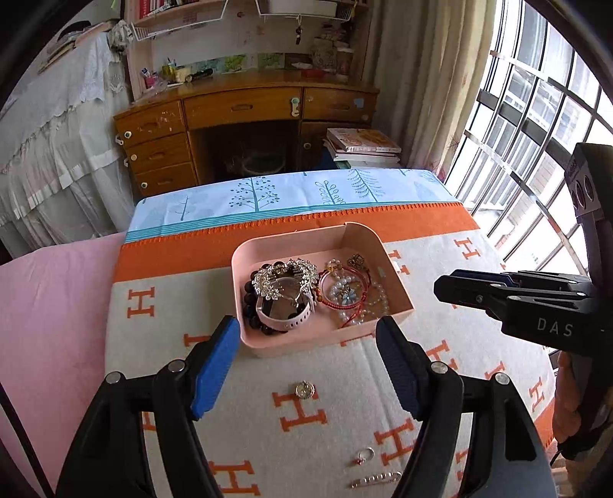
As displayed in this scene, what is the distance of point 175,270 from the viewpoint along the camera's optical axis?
0.288 metres

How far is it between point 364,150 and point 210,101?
0.637m

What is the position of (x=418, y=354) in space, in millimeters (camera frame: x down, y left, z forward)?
(38, -45, 80)

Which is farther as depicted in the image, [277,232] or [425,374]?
[277,232]

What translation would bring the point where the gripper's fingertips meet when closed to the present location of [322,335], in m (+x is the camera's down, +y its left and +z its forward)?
(0.034, -0.015, 0.077)

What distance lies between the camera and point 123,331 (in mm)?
228

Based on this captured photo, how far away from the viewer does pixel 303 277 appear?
253 millimetres

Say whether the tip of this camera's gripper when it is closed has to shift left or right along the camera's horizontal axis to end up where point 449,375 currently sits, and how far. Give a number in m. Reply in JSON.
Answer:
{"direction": "right", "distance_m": 0.052}

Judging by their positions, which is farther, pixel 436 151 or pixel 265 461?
pixel 436 151

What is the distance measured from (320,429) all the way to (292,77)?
3.893ft

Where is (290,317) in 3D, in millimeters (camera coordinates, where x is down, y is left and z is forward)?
(56, 14, 225)

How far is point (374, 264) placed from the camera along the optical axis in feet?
0.947

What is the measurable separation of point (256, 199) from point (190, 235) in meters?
0.125

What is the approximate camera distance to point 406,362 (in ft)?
0.255

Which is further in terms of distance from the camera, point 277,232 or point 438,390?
point 277,232

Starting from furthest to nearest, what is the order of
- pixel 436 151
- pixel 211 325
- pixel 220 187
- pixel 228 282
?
pixel 436 151, pixel 220 187, pixel 228 282, pixel 211 325

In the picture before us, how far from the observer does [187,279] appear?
282mm

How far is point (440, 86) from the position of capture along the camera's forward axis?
485 mm

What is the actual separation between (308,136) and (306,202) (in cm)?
73.5

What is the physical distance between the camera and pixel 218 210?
0.364 meters

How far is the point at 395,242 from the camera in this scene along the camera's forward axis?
34.2 centimetres

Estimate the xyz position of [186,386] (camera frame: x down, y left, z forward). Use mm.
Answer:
(45, 42, 67)

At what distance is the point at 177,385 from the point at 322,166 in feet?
3.391

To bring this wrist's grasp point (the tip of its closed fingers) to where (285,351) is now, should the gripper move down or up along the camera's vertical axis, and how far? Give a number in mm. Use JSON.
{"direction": "down", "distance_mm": 57}

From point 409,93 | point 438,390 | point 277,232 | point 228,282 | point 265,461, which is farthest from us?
point 409,93

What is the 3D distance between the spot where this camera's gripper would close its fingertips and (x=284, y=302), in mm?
110

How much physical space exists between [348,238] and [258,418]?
0.244 meters
